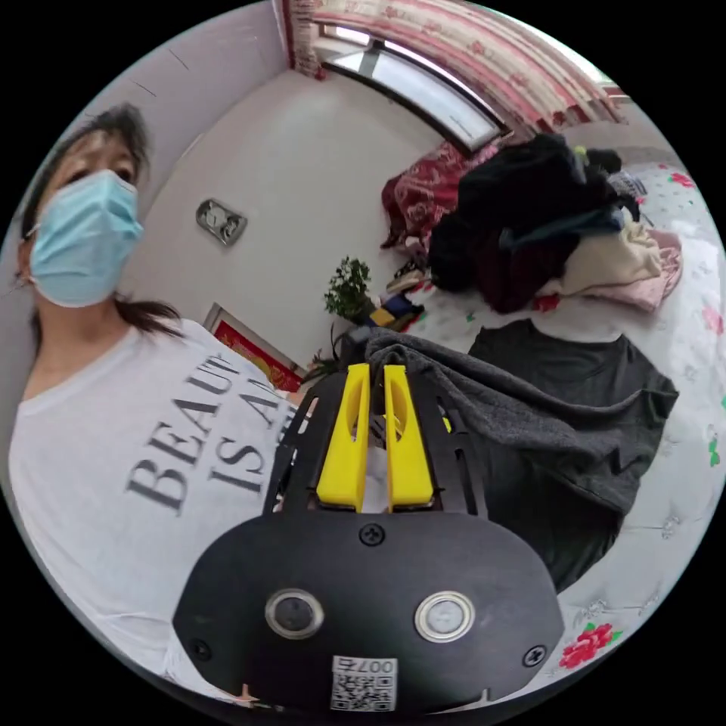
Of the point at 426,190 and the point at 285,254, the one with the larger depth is the point at 285,254.
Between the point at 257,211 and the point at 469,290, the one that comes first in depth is the point at 469,290.
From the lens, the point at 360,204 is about 164 centimeters away.
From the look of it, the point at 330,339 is 207 centimeters from the camera.
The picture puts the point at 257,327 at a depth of 203 centimeters.
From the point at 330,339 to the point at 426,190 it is 159 centimeters.
